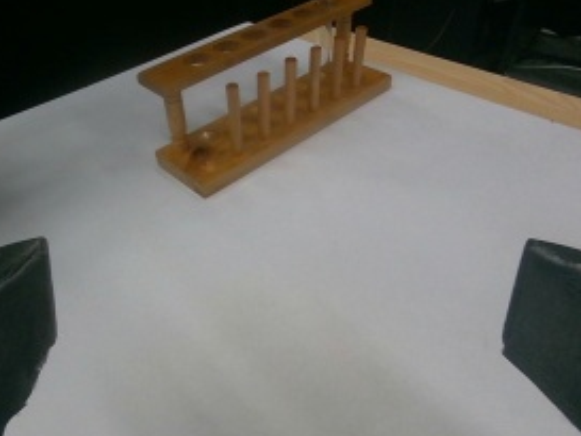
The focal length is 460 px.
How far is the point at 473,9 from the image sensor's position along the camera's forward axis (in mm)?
1516

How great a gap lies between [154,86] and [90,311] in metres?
0.164

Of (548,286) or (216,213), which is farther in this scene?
(216,213)

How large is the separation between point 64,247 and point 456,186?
0.968ft

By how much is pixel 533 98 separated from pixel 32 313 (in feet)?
1.751

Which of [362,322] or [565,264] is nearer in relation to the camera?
[565,264]

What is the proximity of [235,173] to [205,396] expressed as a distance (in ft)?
0.610

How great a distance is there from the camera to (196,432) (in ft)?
0.730

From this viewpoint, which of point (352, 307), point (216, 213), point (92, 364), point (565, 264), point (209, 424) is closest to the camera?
point (565, 264)

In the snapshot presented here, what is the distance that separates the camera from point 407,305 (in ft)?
0.934

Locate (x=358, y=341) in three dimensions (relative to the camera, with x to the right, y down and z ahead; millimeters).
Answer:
(37, 69, 264)

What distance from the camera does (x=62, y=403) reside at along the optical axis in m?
0.230

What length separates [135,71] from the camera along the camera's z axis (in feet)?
1.754

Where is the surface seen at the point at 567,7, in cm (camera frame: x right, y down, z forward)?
(106.4, -81.8, 196.5)

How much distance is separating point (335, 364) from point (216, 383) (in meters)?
0.065

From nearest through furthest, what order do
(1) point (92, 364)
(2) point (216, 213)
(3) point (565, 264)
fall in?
1. (3) point (565, 264)
2. (1) point (92, 364)
3. (2) point (216, 213)

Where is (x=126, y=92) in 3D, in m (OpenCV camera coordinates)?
(-0.180, -0.138, 0.493)

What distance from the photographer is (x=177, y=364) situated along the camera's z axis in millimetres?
250

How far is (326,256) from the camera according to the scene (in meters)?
0.313

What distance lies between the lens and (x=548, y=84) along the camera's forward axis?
1.765m

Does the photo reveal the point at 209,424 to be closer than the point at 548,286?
No

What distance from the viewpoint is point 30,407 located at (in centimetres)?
22.7

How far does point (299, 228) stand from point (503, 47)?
1.610 m
